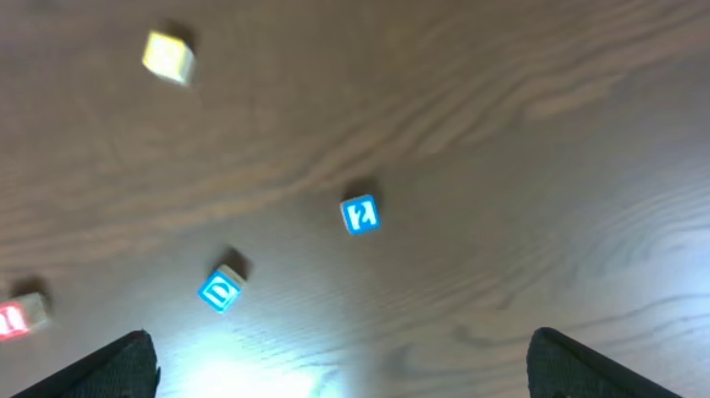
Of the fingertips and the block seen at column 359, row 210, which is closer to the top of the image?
the block seen at column 359, row 210
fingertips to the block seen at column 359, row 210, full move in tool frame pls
2.0 centimeters to the right, 7.8 centimeters down, 26.6 centimeters forward
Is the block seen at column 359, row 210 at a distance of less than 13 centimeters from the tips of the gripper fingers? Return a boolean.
false
